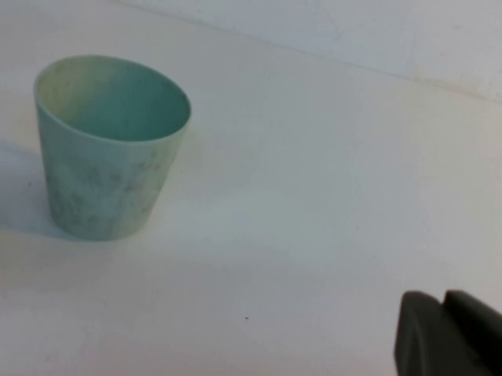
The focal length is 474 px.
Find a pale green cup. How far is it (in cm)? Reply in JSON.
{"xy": [106, 150], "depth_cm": 22.6}
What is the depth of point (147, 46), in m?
0.488
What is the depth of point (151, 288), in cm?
27.8
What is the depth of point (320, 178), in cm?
41.0
